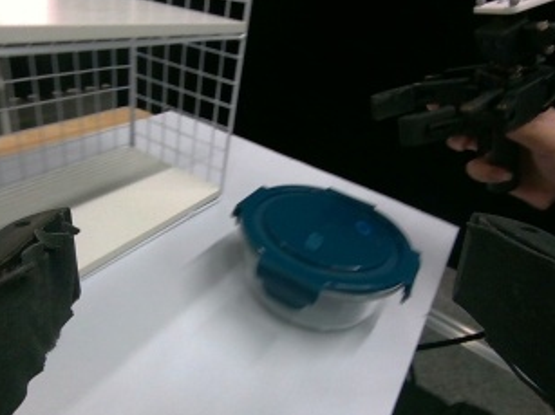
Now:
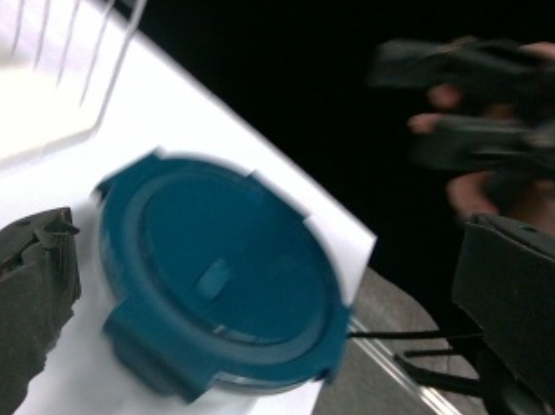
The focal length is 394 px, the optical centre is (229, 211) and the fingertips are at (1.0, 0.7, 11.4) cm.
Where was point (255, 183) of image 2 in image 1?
[332, 192]
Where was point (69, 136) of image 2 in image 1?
[205, 199]
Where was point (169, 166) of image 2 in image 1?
[273, 192]
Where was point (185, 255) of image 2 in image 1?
[294, 228]
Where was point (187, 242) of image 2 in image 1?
[293, 222]
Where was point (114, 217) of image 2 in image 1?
[248, 221]
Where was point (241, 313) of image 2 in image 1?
[337, 255]
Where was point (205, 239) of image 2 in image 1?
[304, 219]
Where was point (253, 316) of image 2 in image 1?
[346, 256]
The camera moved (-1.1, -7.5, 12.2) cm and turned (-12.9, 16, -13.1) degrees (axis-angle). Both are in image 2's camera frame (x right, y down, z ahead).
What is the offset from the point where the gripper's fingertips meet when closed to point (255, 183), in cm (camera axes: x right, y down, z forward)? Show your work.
Match in image 1: (332, 192)
Lens distortion: small
Without the rotation = (332, 192) rotated by (12.9, -16, 13.1) degrees = (233, 115)
Disparity in y = 115 - 183 = -68 px
Pixels from centre = 115 - 211 = -96 px
Depth = (focal length × move down - pixels from centre × move ahead) / disparity = (394 × (-7.5) - (-96) × 12.2) / (-68) = (-2955 - (-1171.2)) / (-68) = -1783.8 / (-68) = 26.2 cm
Right of the camera = (x - centre x) × depth / focal length = (255 - 229) × 26.2 / 394 = 1.7 cm
Down from the camera = (y - centre y) × depth / focal length = (183 - 211) × 26.2 / 394 = -1.9 cm
Offset = (right, down, depth) - fingertips = (1.7, -1.9, 26.2) - (1.0, 0.7, 11.4) = (0.7, -2.6, 14.8) cm
If I closed now, would that point be between the fingertips? no
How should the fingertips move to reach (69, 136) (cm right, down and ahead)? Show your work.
Match in image 1: (205, 199)
Lens distortion: small
Without the rotation = (205, 199) rotated by (12.9, -16, 13.1) degrees = (102, 86)
Disparity in y = 86 - 136 = -50 px
Pixels from centre = 86 - 211 = -125 px
Depth = (focal length × move down - pixels from centre × move ahead) / disparity = (394 × (-7.5) - (-125) × 12.2) / (-50) = (-2955 - (-1525)) / (-50) = -1430 / (-50) = 28.6 cm
Right of the camera ≈ -11.7 cm
Down from the camera ≈ -5.6 cm
Offset = (right, down, depth) - fingertips = (-11.7, -5.6, 28.6) - (1.0, 0.7, 11.4) = (-12.7, -6.3, 17.2) cm
If I closed now, would that point be between the fingertips? no
